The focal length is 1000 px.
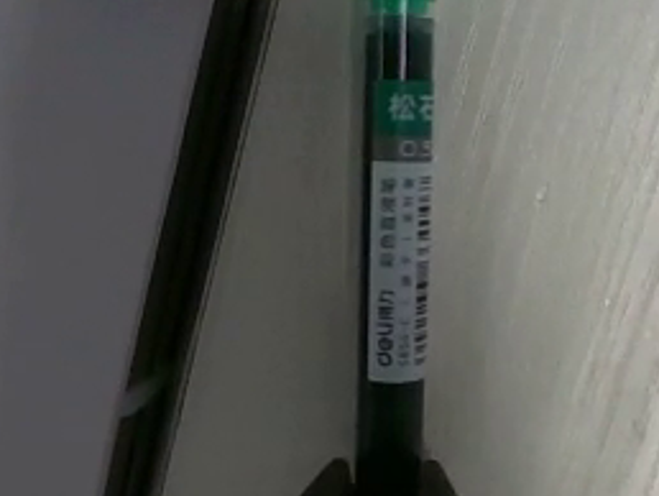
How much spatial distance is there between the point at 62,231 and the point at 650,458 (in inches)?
3.54

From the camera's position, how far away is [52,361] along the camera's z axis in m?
0.15

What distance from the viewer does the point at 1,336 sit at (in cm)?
14.9

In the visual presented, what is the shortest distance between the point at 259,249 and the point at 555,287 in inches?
1.66

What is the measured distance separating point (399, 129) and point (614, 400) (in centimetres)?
4.9

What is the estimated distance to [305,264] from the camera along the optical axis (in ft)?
0.47

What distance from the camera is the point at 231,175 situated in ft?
0.47

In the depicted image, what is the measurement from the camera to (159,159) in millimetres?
142

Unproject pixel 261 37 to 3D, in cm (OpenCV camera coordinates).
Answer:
(-0.9, -2.8, 14.1)

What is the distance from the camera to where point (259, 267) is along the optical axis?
14.5cm

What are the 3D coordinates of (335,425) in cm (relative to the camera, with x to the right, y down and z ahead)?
(0.1, 2.6, 14.6)

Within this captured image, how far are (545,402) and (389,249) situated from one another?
0.107ft

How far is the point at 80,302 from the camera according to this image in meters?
0.15

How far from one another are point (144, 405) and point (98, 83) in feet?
0.15

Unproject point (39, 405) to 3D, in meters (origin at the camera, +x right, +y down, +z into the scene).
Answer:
(-0.043, 0.024, 0.150)

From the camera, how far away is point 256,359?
14.7 cm

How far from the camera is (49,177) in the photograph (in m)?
0.14
